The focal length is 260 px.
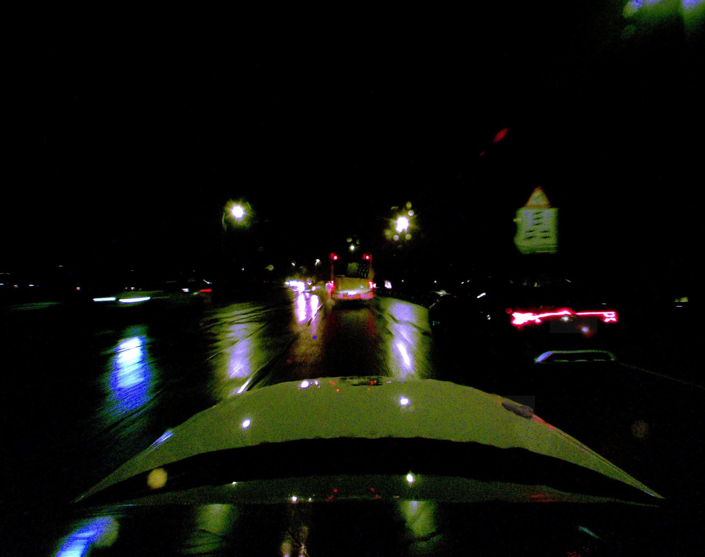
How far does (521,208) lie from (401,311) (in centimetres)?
645

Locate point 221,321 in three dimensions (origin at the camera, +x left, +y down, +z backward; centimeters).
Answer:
(508, 164, -986)

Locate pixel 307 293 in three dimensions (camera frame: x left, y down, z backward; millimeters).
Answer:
(5723, 1906, -30102)

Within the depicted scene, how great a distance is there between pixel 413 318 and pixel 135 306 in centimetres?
1174

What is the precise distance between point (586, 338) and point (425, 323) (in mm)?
5723

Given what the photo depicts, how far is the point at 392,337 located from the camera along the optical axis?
6.83m

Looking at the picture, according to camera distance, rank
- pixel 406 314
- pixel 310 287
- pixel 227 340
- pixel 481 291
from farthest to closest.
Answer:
pixel 310 287, pixel 406 314, pixel 227 340, pixel 481 291

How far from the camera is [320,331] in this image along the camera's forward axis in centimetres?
780

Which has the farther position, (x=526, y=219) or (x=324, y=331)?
(x=526, y=219)

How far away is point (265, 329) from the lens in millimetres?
8256

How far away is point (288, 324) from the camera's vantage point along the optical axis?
9050 mm

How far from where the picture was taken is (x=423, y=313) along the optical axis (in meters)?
12.0

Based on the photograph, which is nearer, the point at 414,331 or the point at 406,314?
the point at 414,331

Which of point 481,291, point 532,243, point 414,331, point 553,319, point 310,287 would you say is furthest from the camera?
point 310,287

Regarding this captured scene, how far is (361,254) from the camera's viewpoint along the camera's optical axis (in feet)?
49.8

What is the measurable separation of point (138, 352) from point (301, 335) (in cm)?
352

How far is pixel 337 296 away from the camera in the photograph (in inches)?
593

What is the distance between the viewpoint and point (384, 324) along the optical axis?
8.94 meters

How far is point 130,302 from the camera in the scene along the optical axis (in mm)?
11303

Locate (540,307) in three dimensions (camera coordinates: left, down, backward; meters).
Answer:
(-2.43, 0.40, -3.49)

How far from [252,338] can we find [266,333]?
580 millimetres

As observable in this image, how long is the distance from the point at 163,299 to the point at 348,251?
917 centimetres

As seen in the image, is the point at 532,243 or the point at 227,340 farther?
the point at 532,243
